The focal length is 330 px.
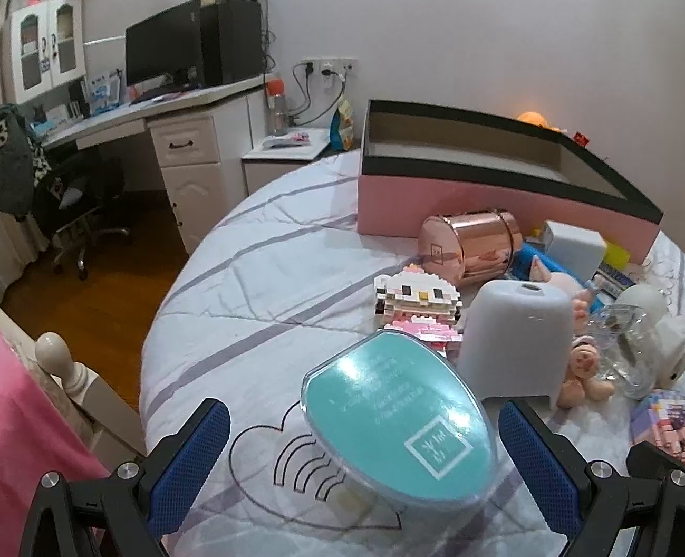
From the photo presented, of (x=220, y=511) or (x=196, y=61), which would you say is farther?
(x=196, y=61)

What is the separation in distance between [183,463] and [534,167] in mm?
464

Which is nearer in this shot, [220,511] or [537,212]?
[220,511]

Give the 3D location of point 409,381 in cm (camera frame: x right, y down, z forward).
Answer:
(2.2, 3.4, 10.1)

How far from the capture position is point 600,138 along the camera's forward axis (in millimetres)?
1029

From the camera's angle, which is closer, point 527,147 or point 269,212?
point 269,212

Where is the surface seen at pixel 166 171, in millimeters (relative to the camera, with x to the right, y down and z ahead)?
(-684, -425, 1083)

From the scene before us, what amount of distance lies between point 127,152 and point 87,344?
1.350 m

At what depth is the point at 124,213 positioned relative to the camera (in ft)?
5.662

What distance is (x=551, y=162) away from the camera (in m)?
0.375

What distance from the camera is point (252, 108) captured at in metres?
1.155

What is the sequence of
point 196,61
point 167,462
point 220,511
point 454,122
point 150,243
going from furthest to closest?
1. point 150,243
2. point 196,61
3. point 454,122
4. point 220,511
5. point 167,462

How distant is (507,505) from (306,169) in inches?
12.75

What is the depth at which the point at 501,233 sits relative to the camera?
0.564ft

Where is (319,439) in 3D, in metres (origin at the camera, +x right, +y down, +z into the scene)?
(-0.007, 0.049, 0.090)

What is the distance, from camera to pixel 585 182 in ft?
1.010

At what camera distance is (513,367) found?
11.3 cm

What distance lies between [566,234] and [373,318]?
0.470 ft

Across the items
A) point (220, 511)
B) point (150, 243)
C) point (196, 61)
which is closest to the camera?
point (220, 511)

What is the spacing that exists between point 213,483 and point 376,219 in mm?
188

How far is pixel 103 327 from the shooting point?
1.081 meters

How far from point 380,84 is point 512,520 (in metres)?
1.461

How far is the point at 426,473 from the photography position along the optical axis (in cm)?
7.8
